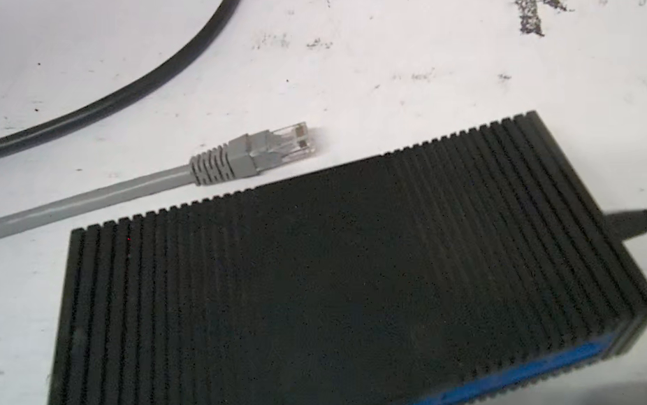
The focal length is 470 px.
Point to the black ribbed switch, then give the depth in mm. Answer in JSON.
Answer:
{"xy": [345, 297], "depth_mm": 118}

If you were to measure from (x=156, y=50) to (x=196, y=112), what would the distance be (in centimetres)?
5.1

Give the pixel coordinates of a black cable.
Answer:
[223,5]

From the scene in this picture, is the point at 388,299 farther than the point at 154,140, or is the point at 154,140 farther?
the point at 154,140

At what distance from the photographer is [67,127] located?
8.05 inches

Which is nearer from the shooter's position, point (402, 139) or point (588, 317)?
point (588, 317)

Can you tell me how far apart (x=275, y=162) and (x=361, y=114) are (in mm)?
40

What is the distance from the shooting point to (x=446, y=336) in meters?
0.11

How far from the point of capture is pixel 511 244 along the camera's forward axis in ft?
0.39

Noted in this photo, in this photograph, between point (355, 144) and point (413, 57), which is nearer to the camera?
point (355, 144)

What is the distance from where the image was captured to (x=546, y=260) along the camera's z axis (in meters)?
0.11

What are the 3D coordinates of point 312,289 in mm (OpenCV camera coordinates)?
(-2, 21, 121)

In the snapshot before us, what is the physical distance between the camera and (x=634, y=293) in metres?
0.10

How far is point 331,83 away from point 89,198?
101mm

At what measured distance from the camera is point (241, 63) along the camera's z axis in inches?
8.62

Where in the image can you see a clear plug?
[267,149]

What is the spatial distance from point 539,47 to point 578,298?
0.432 feet

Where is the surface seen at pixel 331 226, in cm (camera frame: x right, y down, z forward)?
(0.3, 0.6, 13.2)

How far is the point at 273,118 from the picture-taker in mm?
195

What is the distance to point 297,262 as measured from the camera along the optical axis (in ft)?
0.41
